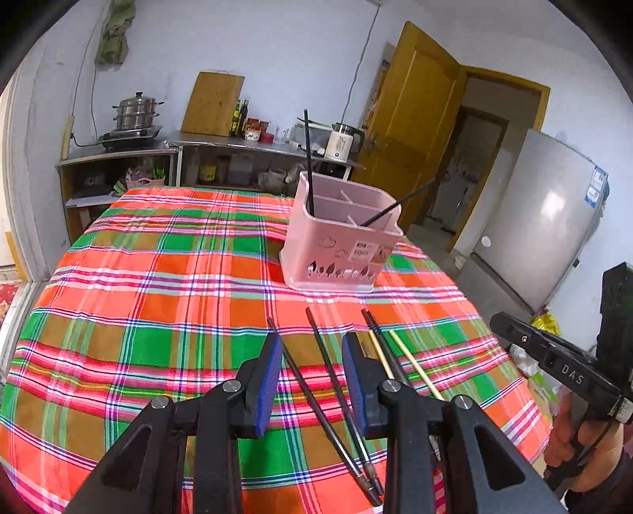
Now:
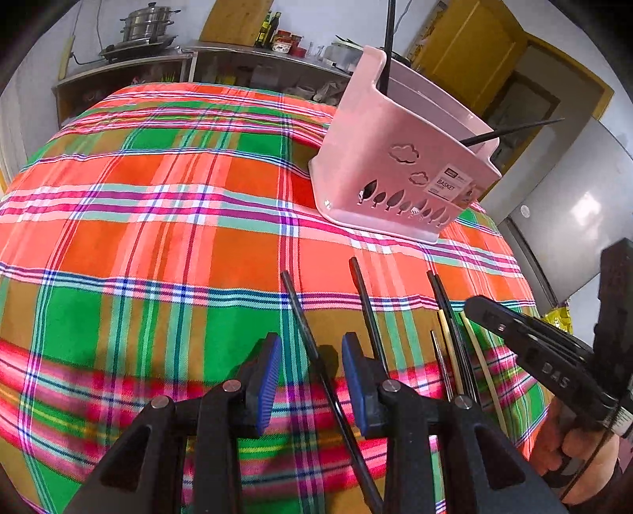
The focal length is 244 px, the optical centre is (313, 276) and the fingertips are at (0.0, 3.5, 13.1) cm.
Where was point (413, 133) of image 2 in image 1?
[328, 231]
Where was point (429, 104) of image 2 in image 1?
[342, 204]
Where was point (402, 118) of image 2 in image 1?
[319, 226]
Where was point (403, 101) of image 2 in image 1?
[323, 211]
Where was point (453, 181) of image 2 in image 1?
[365, 249]
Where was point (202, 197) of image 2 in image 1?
[219, 281]
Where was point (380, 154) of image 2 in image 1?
[313, 247]
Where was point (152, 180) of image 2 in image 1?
[186, 271]
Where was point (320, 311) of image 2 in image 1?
[291, 335]
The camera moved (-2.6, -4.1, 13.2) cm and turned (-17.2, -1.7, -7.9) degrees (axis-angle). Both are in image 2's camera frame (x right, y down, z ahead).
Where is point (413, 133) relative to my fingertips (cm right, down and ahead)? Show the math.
Same point in image 1: (328, 231)
Lens distortion: too large to triangulate
Depth by eye ≈ 13.0 cm
Right of the camera ≈ 6.5 cm
Down from the camera ≈ -9.4 cm
From the fingertips = (right, down, depth) − fingertips = (6.5, -9.4, 13.0) − (0.0, 3.5, 13.1) = (6.5, -12.9, -0.1) cm
Between the fingers? no
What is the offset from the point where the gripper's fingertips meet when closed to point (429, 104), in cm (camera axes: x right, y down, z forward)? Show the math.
Same point in image 1: (342, 204)
Lens distortion: too large to triangulate
Depth by eye ≈ 14.5 cm
Right of the camera ≈ 9.5 cm
Down from the camera ≈ -14.1 cm
From the fingertips = (right, down, depth) − fingertips = (9.5, -14.1, 14.5) − (0.0, 3.5, 13.1) = (9.5, -17.6, 1.4) cm
Between the fingers? no
